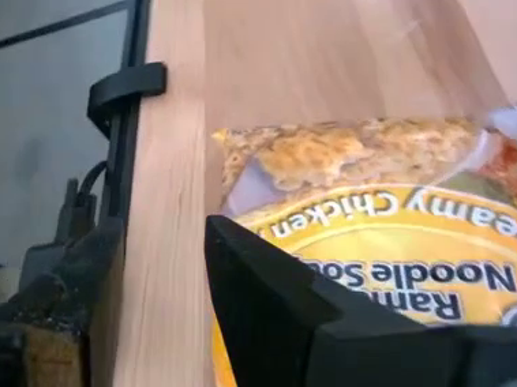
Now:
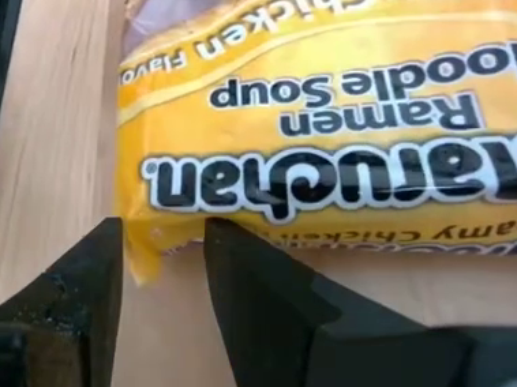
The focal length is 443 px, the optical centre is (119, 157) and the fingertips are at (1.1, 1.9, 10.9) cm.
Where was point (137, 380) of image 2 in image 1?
out of view
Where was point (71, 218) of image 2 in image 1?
[189, 327]
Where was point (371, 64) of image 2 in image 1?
[392, 259]
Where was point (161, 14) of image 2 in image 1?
[247, 196]
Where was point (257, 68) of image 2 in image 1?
[313, 251]
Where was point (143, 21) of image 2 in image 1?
[235, 198]
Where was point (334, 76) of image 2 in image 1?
[366, 265]
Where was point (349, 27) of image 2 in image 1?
[379, 228]
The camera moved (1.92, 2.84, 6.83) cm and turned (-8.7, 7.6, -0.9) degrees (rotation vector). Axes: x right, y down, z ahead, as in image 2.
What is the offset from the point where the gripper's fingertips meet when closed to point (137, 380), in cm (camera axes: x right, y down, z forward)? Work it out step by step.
Same point in image 1: out of view, so can't triangulate
Estimated depth ≈ 12.1 cm
Right of the camera = (x - centre x) × depth / focal length = (137 - 119) × 12.1 / 443 = 0.5 cm
Down from the camera = (y - centre y) × depth / focal length = (380 - 157) × 12.1 / 443 = 6.1 cm
From the fingertips = (right, down, depth) - fingertips = (0.5, 6.1, 12.1) - (1.1, 1.9, 10.9) = (-0.6, 4.2, 1.2) cm
Would the fingertips close on that exact spot? no
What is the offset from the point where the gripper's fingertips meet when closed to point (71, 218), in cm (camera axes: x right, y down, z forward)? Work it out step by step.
Same point in image 1: (189, 327)
Lens distortion: small
With the camera's turn undone = (189, 327) rotated by (8.7, -7.6, 0.9) degrees = (126, 253)
Shift in x = 126 - 71 = 55 px
Pixels from centre = 126 - 119 = 7 px
Depth = (focal length × move right - pixels from centre × move ahead) / shift = (443 × 1.92 - 7 × 6.83) / 55 = (850.56 - 47.81) / 55 = 802.75 / 55 = 14.6 cm
Right of the camera = (x - centre x) × depth / focal length = (71 - 119) × 14.6 / 443 = -1.6 cm
Down from the camera = (y - centre y) × depth / focal length = (218 - 157) × 14.6 / 443 = 2.0 cm
From the fingertips = (right, down, depth) - fingertips = (-1.6, 2.0, 14.6) - (1.1, 1.9, 10.9) = (-2.7, 0.1, 3.7) cm
Would the fingertips close on that exact spot? no
